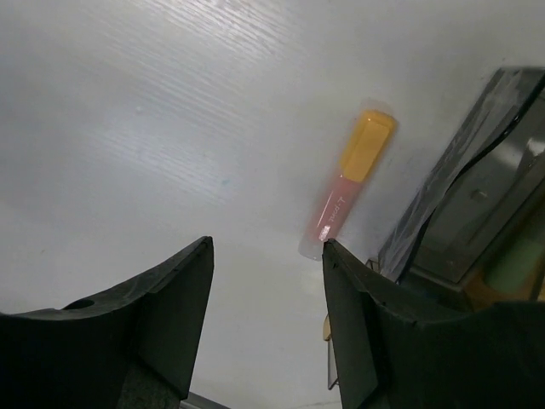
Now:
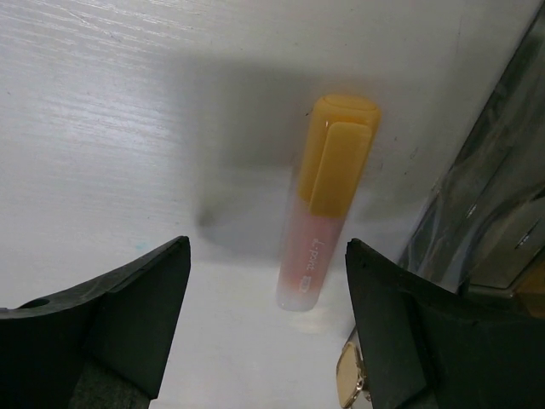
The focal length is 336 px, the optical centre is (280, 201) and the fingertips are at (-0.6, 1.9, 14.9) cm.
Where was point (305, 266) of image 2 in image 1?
[328, 218]
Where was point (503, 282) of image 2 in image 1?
[454, 277]
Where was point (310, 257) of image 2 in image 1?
[333, 211]
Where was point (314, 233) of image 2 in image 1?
[341, 192]
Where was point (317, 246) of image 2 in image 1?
[340, 203]
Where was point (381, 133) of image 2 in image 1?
[394, 139]
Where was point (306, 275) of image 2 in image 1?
[326, 225]
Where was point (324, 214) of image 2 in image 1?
[351, 178]
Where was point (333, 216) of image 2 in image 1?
[356, 181]
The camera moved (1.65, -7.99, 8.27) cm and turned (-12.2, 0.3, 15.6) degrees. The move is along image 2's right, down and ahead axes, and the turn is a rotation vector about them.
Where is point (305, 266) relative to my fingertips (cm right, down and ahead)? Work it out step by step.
Match in image 1: (328, 218)
Lens distortion: small
With the camera's turn undone = (328, 218) rotated by (12.2, -0.3, -15.6) degrees = (320, 133)
Disparity in y = 133 - 266 = -133 px
Pixels from centre = 133 - 201 = -68 px
Depth = (focal length * move down - pixels from centre * move ahead) / disparity = (336 * (-7.99) - (-68) * 8.27) / (-133) = (-2684.64 - (-562.36)) / (-133) = -2122.28 / (-133) = 16.0 cm
Right of the camera = (x - centre x) * depth / focal length = (305 - 280) * 16.0 / 336 = 1.2 cm
Down from the camera = (y - centre y) * depth / focal length = (266 - 201) * 16.0 / 336 = 3.1 cm
Offset = (right, down, depth) - fingertips = (1.2, 3.1, 16.0) - (-0.6, 1.9, 14.9) = (1.8, 1.2, 1.1) cm
Between the fingers? maybe
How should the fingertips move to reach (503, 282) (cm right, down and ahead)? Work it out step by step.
Match in image 1: (454, 277)
Lens distortion: small
With the camera's turn undone = (454, 277) rotated by (12.2, -0.3, -15.6) degrees = (454, 157)
Disparity in y = 157 - 282 = -125 px
Pixels from centre = 157 - 201 = -44 px
Depth = (focal length * move down - pixels from centre * move ahead) / disparity = (336 * (-7.99) - (-44) * 8.27) / (-125) = (-2684.64 - (-363.88)) / (-125) = -2320.76 / (-125) = 18.6 cm
Right of the camera ≈ 12.6 cm
Down from the camera ≈ 4.5 cm
Offset = (right, down, depth) - fingertips = (12.6, 4.5, 18.6) - (-0.6, 1.9, 14.9) = (13.2, 2.6, 3.7) cm
Between the fingers? no
